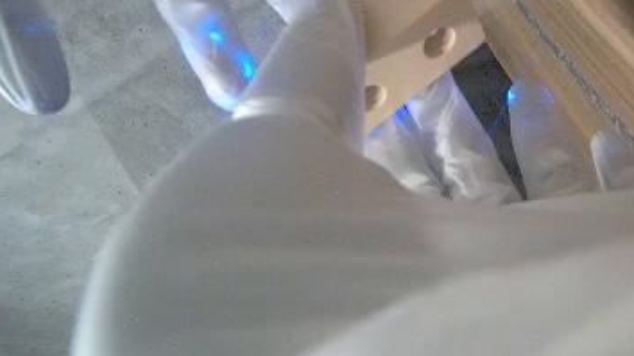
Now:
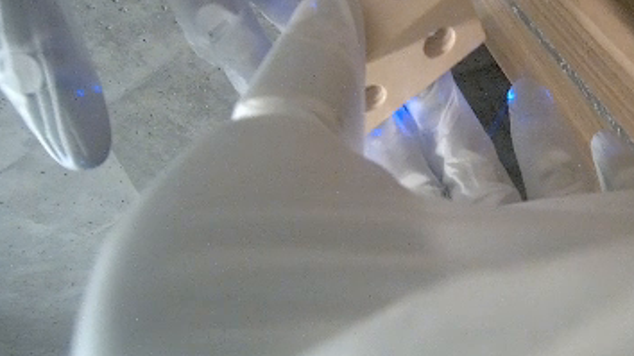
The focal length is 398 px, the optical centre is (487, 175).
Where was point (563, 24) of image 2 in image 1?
[563, 14]
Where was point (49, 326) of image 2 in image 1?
[44, 318]
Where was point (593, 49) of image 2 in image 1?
[593, 39]
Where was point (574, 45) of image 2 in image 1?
[573, 36]
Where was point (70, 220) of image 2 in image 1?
[66, 212]
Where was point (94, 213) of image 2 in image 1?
[89, 205]
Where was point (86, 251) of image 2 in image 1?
[82, 243]
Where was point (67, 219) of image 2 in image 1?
[62, 210]
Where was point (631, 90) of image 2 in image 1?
[631, 81]
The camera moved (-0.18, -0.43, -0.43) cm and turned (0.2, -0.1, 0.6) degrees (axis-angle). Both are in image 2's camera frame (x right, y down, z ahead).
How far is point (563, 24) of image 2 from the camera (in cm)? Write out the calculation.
In image 1: (563, 14)
Lens distortion: small, but non-square pixels can throw off triangulation
Depth by eye ≈ 31.9 cm
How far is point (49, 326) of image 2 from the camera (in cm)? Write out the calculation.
In image 1: (44, 318)
Lens distortion: small, but non-square pixels can throw off triangulation
Depth by eye ≈ 101.7 cm
